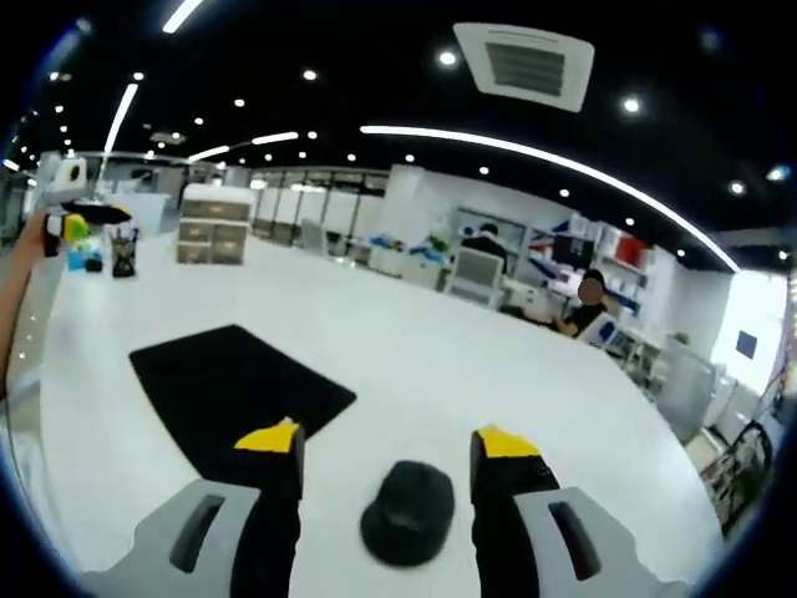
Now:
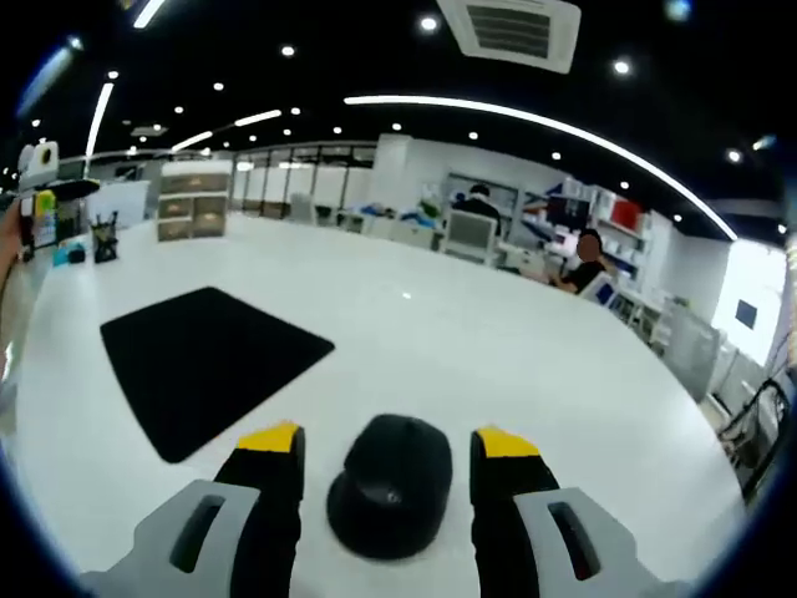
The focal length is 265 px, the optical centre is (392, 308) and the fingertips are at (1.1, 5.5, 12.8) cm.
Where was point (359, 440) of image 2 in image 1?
[385, 480]
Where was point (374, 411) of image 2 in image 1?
[394, 459]
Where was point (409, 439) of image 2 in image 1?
[423, 480]
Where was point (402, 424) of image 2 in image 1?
[417, 468]
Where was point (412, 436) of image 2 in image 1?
[426, 478]
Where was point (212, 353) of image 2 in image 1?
[245, 395]
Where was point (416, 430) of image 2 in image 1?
[428, 472]
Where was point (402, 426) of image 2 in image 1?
[417, 470]
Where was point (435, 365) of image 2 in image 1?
[443, 416]
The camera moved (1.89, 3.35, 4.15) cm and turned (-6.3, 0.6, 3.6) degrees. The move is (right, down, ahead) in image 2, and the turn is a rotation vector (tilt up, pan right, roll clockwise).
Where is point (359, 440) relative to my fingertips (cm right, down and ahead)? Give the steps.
Match in image 1: (385, 480)
Lens distortion: too large to triangulate
Depth by eye ≈ 13.4 cm
Right of the camera ≈ -1.8 cm
Down from the camera ≈ 7.4 cm
Offset = (right, down, depth) - fingertips = (-1.8, 7.4, 13.4) - (1.1, 5.5, 12.8) = (-2.9, 1.9, 0.6) cm
Between the fingers? no
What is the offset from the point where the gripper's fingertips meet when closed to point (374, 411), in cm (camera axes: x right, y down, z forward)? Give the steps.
Match in image 1: (394, 459)
Lens distortion: too large to triangulate
Depth by eye ≈ 19.5 cm
Right of the camera ≈ -1.4 cm
Down from the camera ≈ 8.1 cm
Offset = (right, down, depth) - fingertips = (-1.4, 8.1, 19.5) - (1.1, 5.5, 12.8) = (-2.5, 2.6, 6.7) cm
Between the fingers? no
